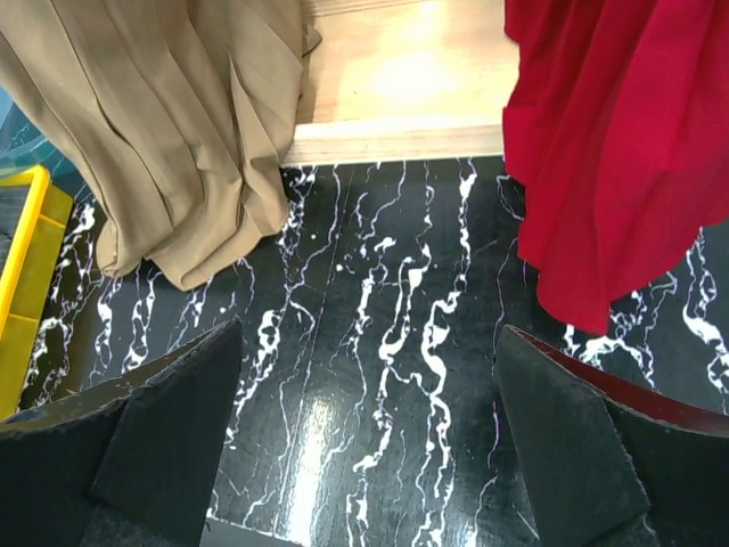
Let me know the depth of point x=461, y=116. about 0.423 metres
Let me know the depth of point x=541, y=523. about 0.111 metres
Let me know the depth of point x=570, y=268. about 0.263 metres
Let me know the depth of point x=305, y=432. about 0.417 metres
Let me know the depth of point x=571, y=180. about 0.256 metres
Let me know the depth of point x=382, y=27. about 0.545 metres
